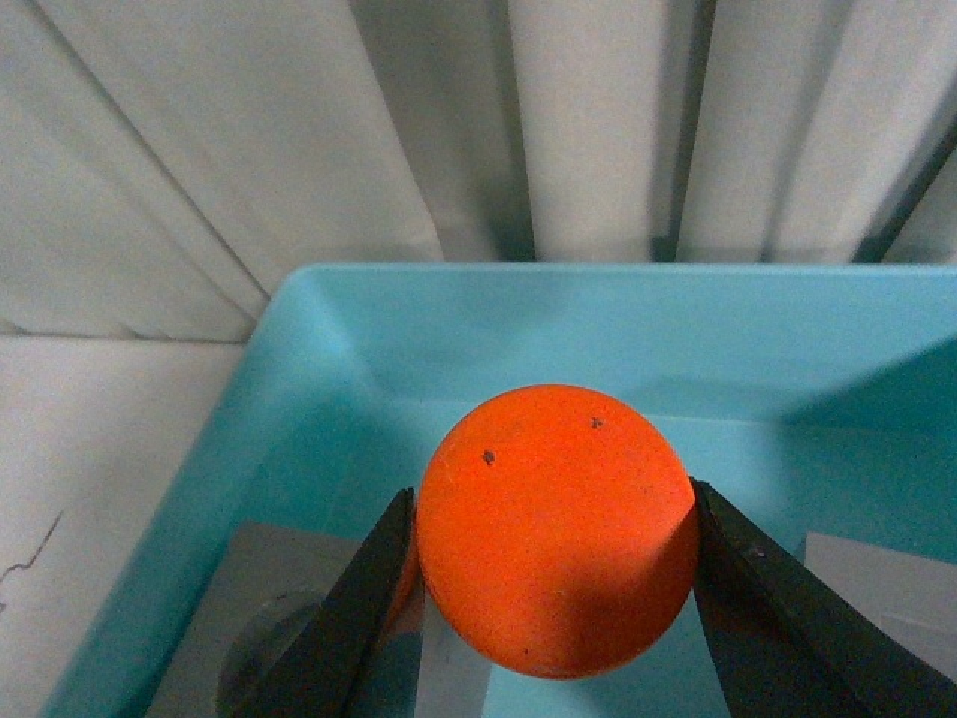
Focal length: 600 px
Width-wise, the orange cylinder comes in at 1.7 inches.
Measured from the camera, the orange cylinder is 3.4 inches away.
